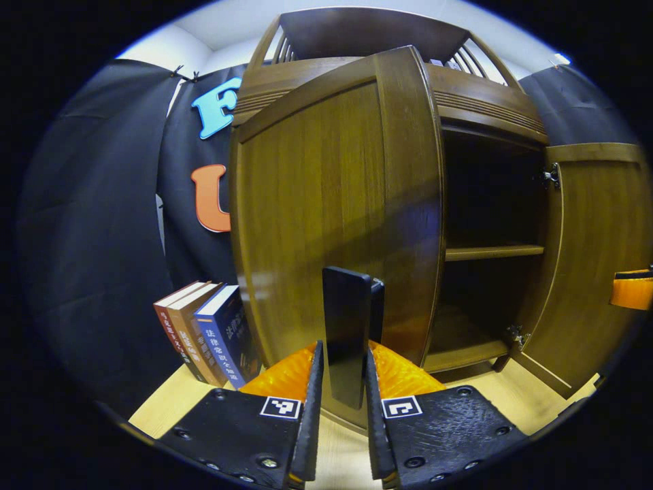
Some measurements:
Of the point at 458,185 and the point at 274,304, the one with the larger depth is the point at 458,185.
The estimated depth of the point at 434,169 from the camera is 0.109 meters.
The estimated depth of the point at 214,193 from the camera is 0.699 meters.
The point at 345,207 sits 0.161 meters from the camera.
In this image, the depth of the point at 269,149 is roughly 0.210 meters.
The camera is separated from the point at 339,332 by 0.122 meters.
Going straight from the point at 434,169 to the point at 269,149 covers 0.174 meters.
